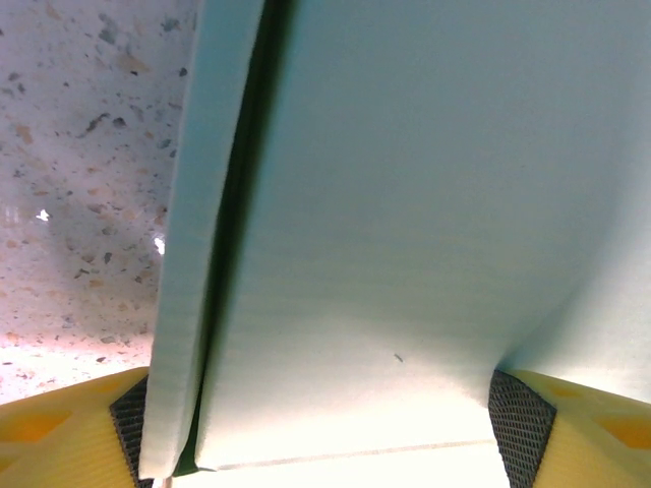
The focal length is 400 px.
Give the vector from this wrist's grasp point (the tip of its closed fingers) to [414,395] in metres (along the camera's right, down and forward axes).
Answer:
(0.021, 0.004, 0.005)

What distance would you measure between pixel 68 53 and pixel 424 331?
8.9 cm

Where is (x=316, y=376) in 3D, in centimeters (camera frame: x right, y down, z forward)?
(-0.2, 2.9, 8.7)

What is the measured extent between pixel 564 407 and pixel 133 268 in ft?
0.308

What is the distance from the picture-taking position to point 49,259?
0.087 metres

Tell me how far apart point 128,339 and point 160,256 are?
27mm

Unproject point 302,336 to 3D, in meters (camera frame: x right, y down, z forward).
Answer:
(-0.005, 0.019, 0.082)

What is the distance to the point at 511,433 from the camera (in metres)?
0.084

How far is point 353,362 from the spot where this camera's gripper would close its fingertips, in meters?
0.010

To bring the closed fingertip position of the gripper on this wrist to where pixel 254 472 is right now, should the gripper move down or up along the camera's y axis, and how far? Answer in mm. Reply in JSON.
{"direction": "down", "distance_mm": 23}

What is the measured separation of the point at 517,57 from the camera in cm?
6.9

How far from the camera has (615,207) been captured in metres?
0.087

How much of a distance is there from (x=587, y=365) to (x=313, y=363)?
76mm

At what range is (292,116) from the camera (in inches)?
2.53

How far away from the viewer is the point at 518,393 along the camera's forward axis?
81 mm

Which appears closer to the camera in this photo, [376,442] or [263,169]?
[263,169]

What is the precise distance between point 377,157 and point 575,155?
0.042 m

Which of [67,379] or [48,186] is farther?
[67,379]

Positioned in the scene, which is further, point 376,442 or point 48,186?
point 376,442

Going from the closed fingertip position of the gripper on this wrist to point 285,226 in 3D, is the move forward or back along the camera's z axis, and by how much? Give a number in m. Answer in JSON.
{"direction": "back", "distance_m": 0.021}

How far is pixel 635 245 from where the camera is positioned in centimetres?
9.2

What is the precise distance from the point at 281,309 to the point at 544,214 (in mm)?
59

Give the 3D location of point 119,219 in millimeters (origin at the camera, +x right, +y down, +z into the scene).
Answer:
(-46, -5, 87)

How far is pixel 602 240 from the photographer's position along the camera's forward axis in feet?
0.297

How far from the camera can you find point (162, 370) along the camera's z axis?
6.9 cm
